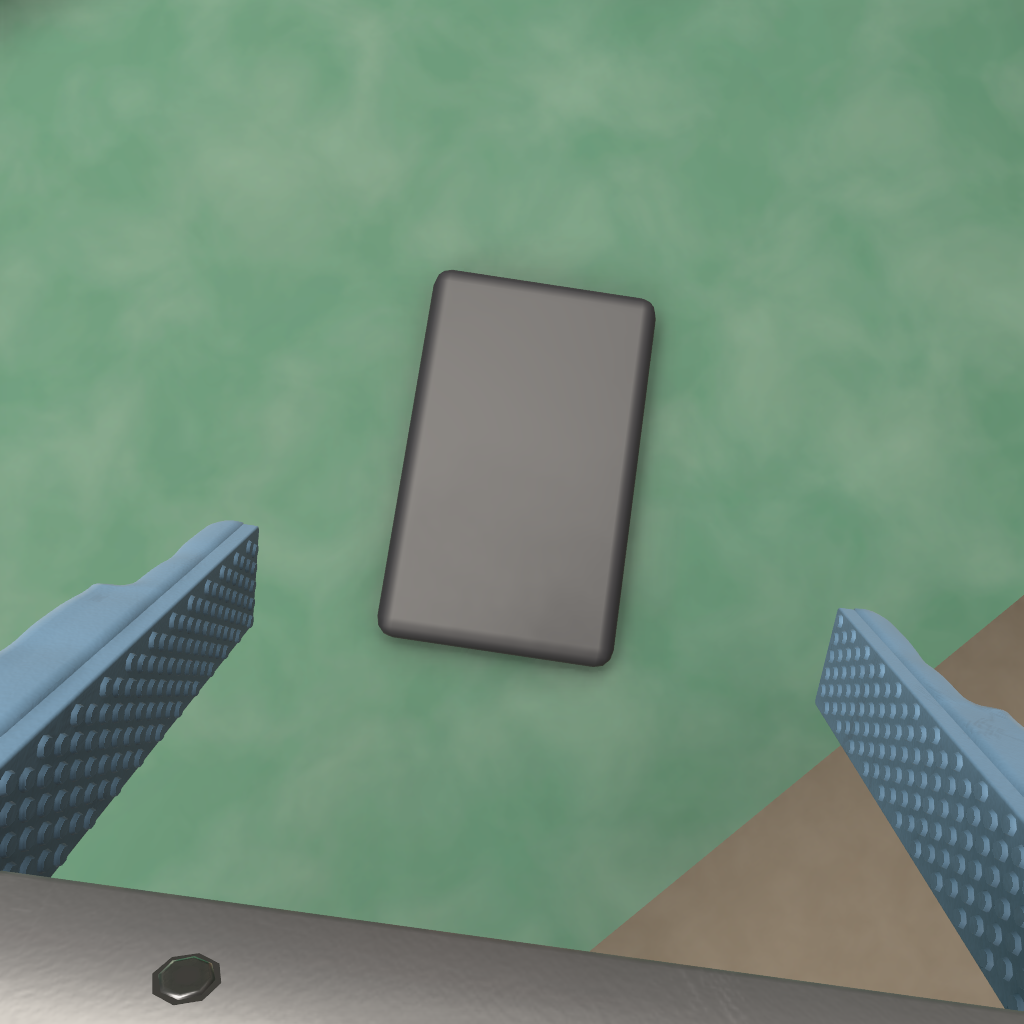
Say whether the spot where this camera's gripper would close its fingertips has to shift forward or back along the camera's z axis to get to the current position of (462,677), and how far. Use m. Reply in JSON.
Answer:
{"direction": "forward", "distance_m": 0.126}

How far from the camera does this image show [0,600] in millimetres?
333

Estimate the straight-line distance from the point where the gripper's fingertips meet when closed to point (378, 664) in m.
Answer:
0.141

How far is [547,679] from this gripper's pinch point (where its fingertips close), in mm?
133

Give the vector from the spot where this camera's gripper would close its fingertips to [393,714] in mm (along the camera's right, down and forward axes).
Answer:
(-49, 50, 124)

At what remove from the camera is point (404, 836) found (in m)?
0.324

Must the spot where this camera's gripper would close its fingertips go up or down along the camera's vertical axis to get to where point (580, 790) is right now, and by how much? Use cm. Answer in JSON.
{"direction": "down", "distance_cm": 7.6}

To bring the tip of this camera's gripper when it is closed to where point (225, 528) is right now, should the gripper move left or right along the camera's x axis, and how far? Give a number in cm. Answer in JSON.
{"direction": "left", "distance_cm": 6.8}

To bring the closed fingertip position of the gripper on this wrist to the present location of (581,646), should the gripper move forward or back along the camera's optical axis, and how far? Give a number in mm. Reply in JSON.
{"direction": "forward", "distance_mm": 116}

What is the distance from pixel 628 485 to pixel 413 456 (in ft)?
0.258

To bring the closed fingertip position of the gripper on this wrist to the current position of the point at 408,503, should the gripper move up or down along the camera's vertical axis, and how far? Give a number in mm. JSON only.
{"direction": "up", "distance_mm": 26}

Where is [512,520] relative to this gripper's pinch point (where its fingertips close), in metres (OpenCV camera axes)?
(-0.006, -0.020, 0.122)

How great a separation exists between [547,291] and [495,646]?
0.133m

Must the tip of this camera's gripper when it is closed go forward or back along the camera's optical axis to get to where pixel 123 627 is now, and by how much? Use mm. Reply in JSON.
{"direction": "back", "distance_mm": 63}

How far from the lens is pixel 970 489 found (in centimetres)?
35.1

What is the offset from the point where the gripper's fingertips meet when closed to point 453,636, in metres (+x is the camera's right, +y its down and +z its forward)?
(-0.027, 0.020, 0.116)

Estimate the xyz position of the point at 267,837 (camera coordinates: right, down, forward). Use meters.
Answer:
(-0.086, 0.114, 0.322)

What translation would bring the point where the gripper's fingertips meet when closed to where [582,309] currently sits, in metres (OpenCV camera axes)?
(0.020, -0.099, 0.136)

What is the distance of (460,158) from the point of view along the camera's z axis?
0.366 meters

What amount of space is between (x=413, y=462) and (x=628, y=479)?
0.078 meters
